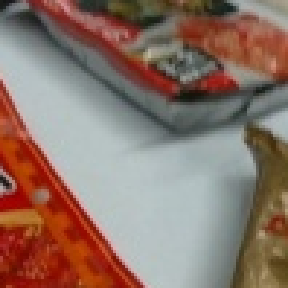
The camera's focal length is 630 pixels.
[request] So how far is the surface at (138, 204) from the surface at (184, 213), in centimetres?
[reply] 2.2
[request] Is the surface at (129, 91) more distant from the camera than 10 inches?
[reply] yes
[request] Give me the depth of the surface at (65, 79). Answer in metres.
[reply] 0.391
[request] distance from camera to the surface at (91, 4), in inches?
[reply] 18.0
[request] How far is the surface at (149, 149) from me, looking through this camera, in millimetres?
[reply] 337
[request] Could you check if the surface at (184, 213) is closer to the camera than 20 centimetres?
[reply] no
